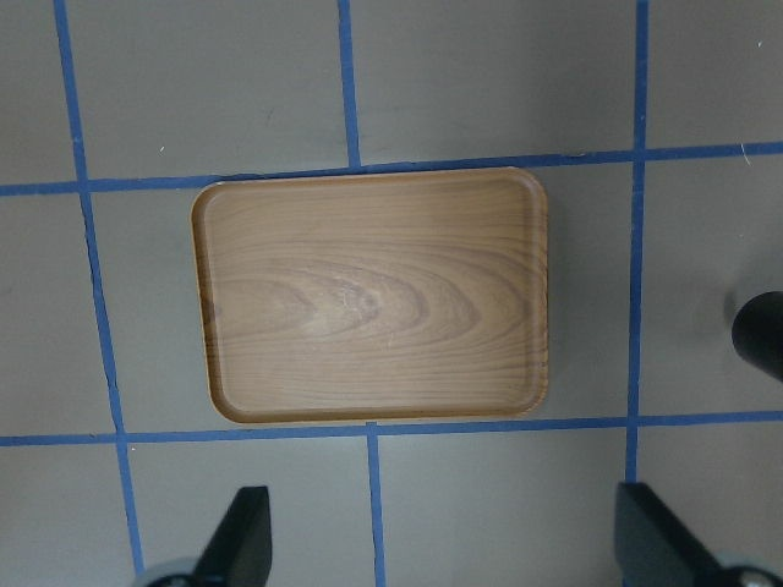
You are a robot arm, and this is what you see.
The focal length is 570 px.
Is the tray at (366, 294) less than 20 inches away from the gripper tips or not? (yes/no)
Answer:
Yes.
